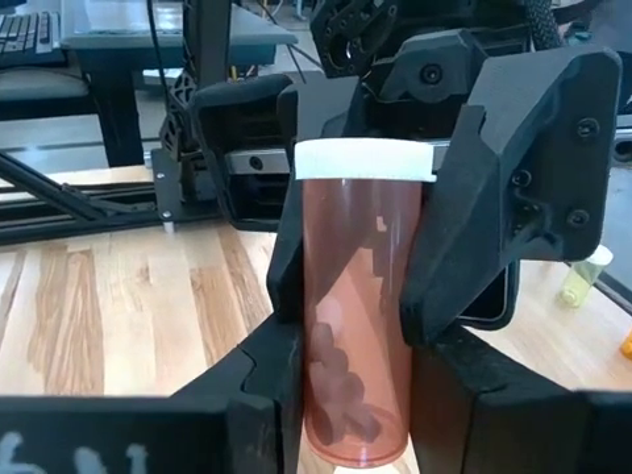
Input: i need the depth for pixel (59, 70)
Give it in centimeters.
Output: approx. 82.0 centimeters
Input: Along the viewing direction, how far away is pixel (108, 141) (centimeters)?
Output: approx. 85.0 centimeters
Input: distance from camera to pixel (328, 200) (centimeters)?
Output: approx. 8.1 centimeters
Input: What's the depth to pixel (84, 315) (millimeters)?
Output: approx. 422 millimeters
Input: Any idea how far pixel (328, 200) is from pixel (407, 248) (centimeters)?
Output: approx. 1.8 centimeters
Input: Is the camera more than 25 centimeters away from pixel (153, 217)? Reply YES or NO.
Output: YES
